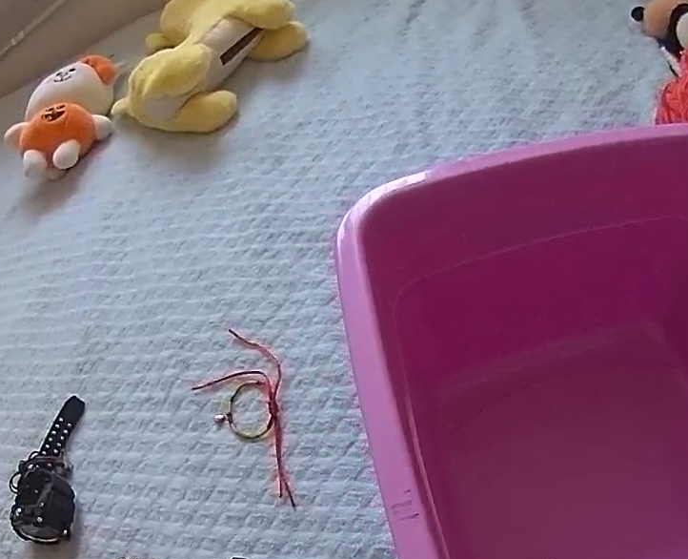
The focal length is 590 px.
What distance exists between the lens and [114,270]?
1.996 ft

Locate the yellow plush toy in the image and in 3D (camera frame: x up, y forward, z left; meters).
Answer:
(207, 58), at (0.265, 0.653, 0.170)

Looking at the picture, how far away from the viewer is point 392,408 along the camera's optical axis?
0.773 ft

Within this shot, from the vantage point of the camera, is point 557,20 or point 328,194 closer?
point 328,194

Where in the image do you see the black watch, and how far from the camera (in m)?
(47, 483), 0.446 m

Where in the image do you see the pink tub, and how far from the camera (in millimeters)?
(378,383), 244 millimeters

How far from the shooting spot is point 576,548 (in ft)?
1.114

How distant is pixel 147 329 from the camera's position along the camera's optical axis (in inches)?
21.48

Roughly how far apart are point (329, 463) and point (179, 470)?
0.130 meters

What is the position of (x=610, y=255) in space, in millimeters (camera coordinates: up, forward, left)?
(21, 365, -176)

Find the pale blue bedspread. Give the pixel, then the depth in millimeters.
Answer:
[92, 268], 615 millimeters

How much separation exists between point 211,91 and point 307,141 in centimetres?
18.5

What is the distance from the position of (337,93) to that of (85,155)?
0.362m

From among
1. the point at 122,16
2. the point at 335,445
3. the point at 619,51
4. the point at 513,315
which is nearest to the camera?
the point at 513,315

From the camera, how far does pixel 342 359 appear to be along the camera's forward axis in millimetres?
467

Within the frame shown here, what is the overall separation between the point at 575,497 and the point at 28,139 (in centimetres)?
78.0

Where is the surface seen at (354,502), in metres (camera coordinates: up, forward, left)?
(-0.158, 0.398, -0.004)

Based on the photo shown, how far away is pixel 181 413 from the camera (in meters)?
0.479

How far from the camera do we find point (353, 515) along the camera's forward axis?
39.2 centimetres

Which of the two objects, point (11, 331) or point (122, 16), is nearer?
point (11, 331)

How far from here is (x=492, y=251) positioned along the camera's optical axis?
1.146ft
